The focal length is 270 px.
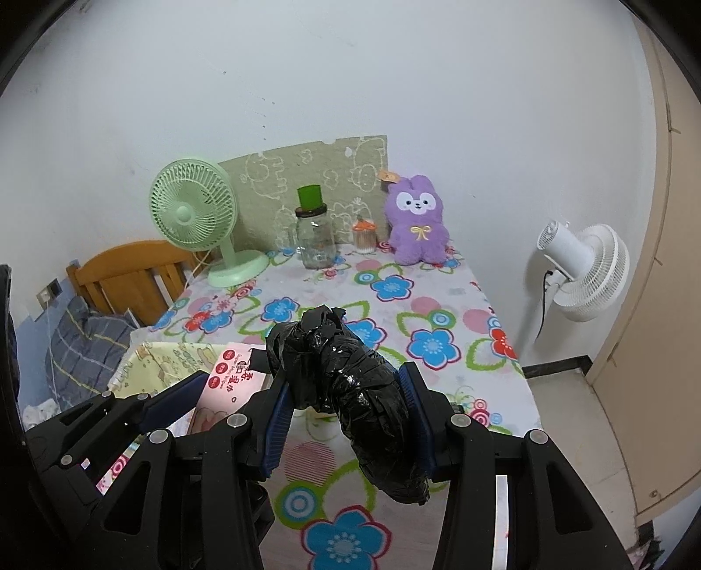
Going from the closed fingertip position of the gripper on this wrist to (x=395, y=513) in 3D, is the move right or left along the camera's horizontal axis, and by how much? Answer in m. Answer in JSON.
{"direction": "right", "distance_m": 0.045}

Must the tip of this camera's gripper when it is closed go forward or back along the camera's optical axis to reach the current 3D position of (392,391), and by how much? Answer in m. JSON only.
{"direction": "back", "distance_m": 0.037}

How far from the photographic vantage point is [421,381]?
0.322 feet

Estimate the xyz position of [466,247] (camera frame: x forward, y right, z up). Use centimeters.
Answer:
(71.4, 33.9, 15.3)

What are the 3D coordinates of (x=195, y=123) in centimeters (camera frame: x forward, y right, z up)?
(53.7, -42.3, 48.8)

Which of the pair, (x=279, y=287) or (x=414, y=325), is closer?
(x=414, y=325)

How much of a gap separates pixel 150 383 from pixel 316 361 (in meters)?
0.359

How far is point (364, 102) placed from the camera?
1.696 ft

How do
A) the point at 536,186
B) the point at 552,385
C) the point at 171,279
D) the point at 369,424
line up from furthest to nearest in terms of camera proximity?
the point at 552,385 > the point at 171,279 > the point at 536,186 > the point at 369,424

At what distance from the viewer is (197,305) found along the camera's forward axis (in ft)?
1.847

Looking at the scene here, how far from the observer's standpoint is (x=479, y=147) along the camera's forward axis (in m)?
0.550

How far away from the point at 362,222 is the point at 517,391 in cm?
48.5

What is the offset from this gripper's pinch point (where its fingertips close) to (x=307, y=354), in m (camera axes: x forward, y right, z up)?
(-0.032, -0.016, 0.017)

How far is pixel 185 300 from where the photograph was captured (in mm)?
589

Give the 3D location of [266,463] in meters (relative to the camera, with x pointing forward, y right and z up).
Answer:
(0.066, -0.024, -0.047)

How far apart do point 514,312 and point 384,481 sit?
3.081ft

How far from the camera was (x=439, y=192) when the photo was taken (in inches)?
24.96

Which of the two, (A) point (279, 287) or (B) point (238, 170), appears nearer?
(A) point (279, 287)

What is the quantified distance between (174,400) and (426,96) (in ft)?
2.358

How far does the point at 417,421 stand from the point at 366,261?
0.562m

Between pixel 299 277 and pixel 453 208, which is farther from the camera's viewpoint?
pixel 453 208

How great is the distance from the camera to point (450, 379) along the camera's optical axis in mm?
330

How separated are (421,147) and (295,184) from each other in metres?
0.337

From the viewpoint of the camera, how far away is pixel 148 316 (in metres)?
0.905

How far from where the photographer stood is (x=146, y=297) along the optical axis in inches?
33.58

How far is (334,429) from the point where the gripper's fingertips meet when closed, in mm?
201

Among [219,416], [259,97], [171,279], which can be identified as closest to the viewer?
[219,416]
